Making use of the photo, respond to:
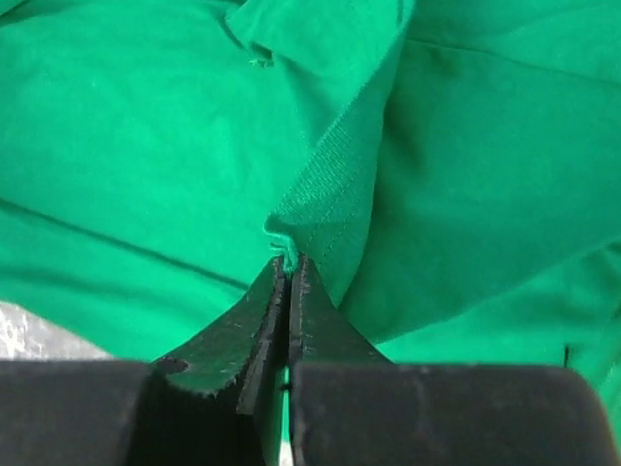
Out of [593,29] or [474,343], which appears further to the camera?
[474,343]

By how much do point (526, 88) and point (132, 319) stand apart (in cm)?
31.7

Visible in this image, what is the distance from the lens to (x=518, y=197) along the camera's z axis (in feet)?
0.708

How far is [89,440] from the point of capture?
0.031 metres

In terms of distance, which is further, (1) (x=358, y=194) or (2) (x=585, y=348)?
(2) (x=585, y=348)

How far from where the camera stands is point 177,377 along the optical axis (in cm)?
7.0

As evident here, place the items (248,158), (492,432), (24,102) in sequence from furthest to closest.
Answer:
(24,102) > (248,158) > (492,432)

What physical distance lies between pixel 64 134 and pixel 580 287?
33.4 centimetres

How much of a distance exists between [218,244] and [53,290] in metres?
0.197

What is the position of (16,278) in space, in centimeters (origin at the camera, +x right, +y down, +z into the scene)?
(-26.3, 4.0, 46.7)

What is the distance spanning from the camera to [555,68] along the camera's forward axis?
7.65 inches

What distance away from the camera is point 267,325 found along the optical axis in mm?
96

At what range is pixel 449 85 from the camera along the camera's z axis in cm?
21.6

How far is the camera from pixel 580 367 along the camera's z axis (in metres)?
0.229

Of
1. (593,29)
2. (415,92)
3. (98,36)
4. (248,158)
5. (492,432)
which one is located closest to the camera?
(492,432)

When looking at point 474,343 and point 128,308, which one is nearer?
point 474,343

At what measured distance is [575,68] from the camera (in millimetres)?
191

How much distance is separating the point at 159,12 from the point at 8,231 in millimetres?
275

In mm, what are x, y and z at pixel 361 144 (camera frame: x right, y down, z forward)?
(18, -32, 183)

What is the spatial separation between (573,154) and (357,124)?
3.45 inches

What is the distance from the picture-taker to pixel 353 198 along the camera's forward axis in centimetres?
18.3

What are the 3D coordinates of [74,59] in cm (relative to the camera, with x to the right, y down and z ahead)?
(-15.3, -11.3, 33.2)

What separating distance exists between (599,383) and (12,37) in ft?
1.352
